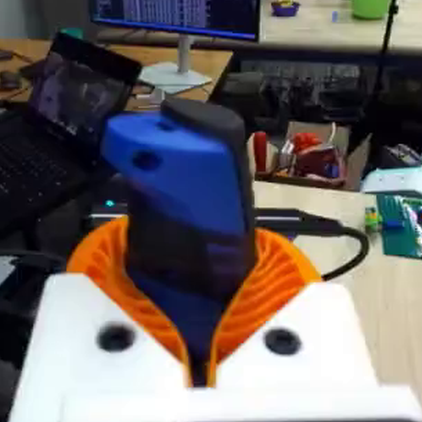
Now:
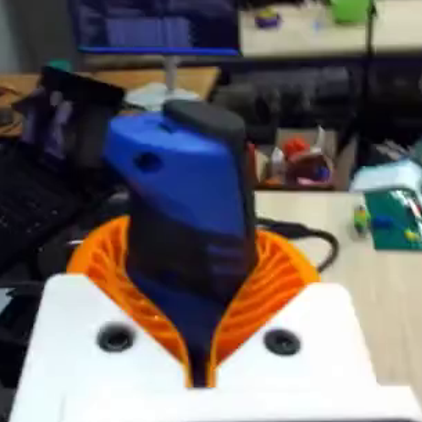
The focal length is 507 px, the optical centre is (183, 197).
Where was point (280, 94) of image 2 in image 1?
[289, 86]
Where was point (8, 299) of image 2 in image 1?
[12, 268]
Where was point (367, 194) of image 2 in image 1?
[378, 196]
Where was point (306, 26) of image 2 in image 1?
[324, 18]
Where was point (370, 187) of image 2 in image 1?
[381, 190]
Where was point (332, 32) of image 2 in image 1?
[350, 27]
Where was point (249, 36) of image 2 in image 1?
[266, 22]
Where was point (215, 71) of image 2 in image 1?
[228, 55]
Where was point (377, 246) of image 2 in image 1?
[386, 251]
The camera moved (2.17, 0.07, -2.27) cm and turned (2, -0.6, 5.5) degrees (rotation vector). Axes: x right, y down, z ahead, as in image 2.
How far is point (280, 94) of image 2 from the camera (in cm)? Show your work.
In image 1: (289, 86)
Lens distortion: small
With the camera's turn undone = (289, 86) rotated by (-2, 0.6, -5.5) degrees = (284, 94)
Shift in x = 284 − 280 = 4 px, too small to triangulate
Estimated depth ≈ 300.3 cm
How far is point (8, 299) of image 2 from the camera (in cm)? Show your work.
In image 1: (12, 268)
Lens distortion: small
With the camera's turn undone = (12, 268) rotated by (-2, 0.6, -5.5) degrees = (25, 302)
Shift in x = 25 − 8 = 17 px
Pixels from centre = 25 − 183 = -158 px
Depth = (focal length × move right − pixels from centre × move ahead) / shift = (507 × 2.17 − (-158) × (-2.27)) / 17 = (1100.19 − 358.66) / 17 = 741.53 / 17 = 43.6 cm
